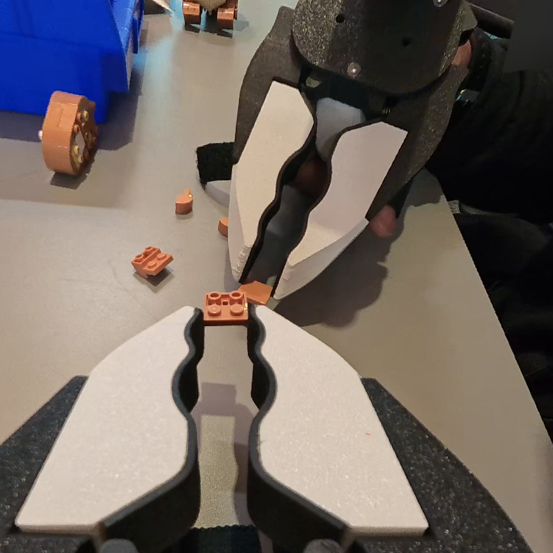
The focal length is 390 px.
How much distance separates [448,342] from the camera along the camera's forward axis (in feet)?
0.779

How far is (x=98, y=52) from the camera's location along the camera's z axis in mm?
257

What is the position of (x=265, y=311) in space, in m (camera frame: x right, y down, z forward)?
(-0.004, 0.012, 0.121)

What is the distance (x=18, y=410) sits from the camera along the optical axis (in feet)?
0.475

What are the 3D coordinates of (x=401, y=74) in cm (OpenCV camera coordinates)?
(5.1, -8.3, 19.5)

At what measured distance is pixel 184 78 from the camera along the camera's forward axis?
0.370 meters

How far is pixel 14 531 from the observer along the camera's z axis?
0.050 m

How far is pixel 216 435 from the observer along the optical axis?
0.530 ft

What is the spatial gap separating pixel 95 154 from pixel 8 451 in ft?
0.813

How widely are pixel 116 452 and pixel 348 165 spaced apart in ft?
0.540

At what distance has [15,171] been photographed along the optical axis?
0.787ft

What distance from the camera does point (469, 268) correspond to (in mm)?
288

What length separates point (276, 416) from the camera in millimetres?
80

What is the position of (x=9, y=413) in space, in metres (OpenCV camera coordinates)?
(-0.112, 0.058, 0.143)
